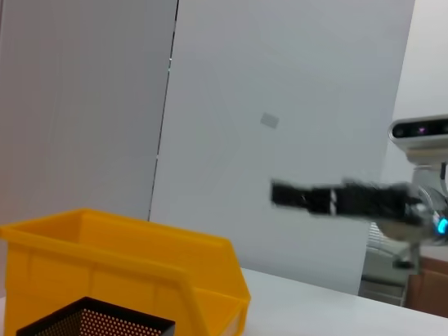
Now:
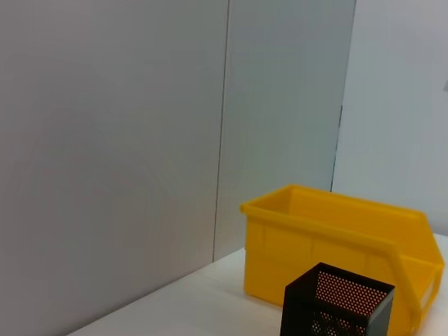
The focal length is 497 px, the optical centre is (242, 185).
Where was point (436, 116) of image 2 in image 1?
[253, 148]
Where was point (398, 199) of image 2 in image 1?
[216, 233]
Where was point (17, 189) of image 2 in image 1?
out of view
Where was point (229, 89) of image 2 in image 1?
[2, 85]
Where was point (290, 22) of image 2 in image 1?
[93, 24]
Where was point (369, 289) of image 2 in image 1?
[141, 328]
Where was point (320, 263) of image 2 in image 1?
[85, 298]
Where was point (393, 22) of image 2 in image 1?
[212, 49]
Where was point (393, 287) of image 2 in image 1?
[173, 323]
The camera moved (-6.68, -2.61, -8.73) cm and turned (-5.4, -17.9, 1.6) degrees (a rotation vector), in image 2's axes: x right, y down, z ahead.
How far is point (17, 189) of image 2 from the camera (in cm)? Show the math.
In image 1: out of view, so can't triangulate
Depth ≈ 44.2 cm
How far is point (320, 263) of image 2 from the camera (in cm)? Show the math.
In image 1: (85, 298)
Lens distortion: small
Without the rotation = (85, 298) rotated by (5.4, 17.9, -1.6) degrees = (249, 247)
Parallax in x = 249 - 320 = -71 px
Pixels from centre = 249 - 242 = 7 px
Depth = (focal length × move right - pixels from centre × move ahead) / parallax = (497 × (-6.68) - 7 × (-8.73)) / (-71) = (-3319.96 - (-61.11)) / (-71) = -3258.85 / (-71) = 45.9 cm
